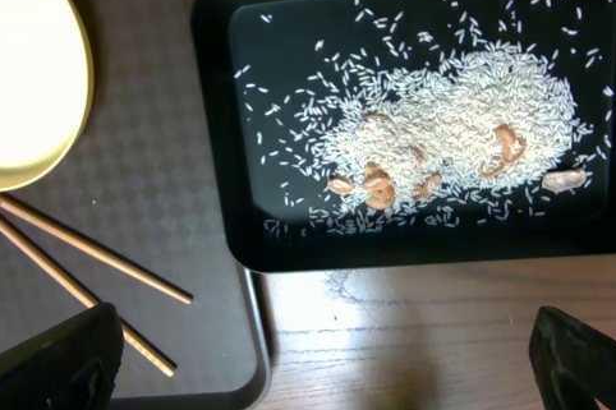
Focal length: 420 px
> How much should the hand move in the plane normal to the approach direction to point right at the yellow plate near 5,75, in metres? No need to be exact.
0.23 metres left; 0.02 metres up.
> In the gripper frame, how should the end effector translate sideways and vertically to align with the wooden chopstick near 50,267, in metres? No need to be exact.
0.22 metres left; 0.13 metres down.
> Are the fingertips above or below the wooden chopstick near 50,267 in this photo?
Below.
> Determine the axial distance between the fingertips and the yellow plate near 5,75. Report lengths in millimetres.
~236 millimetres.
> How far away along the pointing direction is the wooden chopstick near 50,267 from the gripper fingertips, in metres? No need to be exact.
~0.21 metres.
